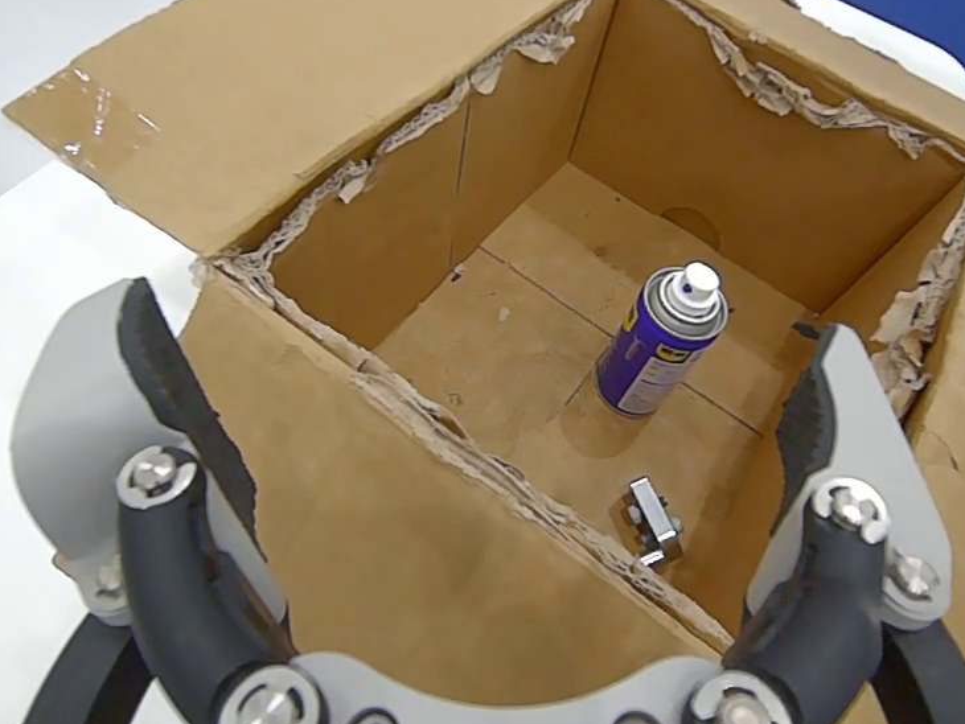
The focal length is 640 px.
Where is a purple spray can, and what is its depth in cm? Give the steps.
Pixel: (661, 354)
Edge pixels: (631, 311), (693, 364)
Size in pixels = √((693 - 631)² + (364 - 311)²) = 82 px
Physical size ≈ 4.1 cm
Depth = focal length · physical size / size in pixels = 640 · 4.1 / 82 = 32.0 cm
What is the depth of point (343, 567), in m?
0.190
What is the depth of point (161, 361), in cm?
9.1
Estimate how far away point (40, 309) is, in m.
0.363
